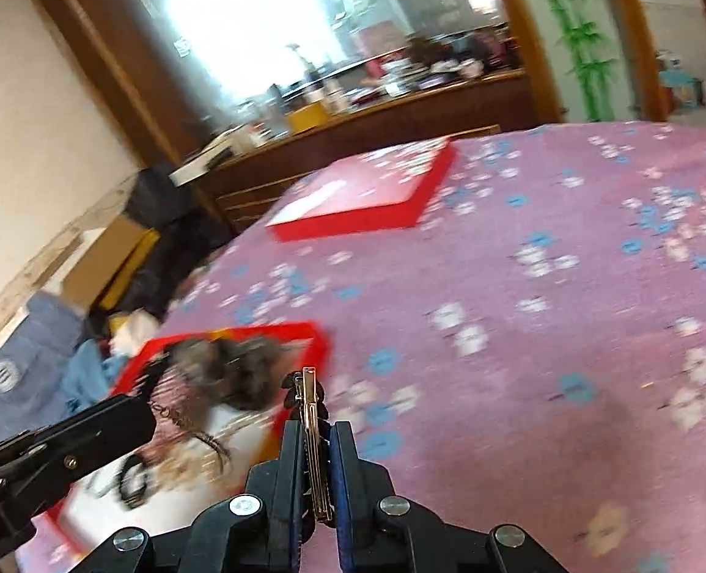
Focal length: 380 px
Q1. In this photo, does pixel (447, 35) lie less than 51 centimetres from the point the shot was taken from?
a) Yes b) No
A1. b)

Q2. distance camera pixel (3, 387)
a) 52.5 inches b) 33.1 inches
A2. b)

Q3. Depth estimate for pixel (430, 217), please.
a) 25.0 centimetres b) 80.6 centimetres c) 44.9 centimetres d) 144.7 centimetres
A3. c)

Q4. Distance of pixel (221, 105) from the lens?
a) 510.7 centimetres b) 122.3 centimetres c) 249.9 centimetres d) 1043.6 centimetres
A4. b)

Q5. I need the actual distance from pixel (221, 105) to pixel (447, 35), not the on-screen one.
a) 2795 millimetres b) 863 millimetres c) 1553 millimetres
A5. b)

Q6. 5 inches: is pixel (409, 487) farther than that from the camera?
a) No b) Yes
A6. b)

